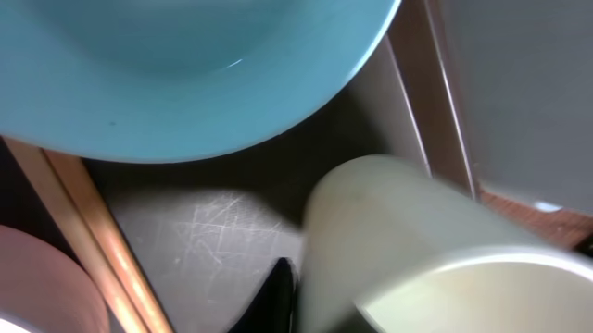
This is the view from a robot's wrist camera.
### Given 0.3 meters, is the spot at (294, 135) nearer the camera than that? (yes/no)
yes

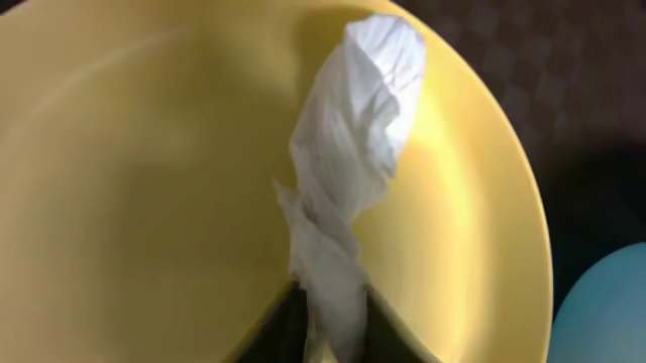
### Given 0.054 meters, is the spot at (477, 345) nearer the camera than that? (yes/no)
no

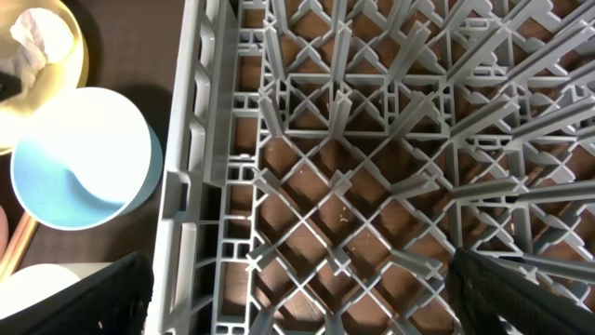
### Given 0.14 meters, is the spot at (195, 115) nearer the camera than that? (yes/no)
no

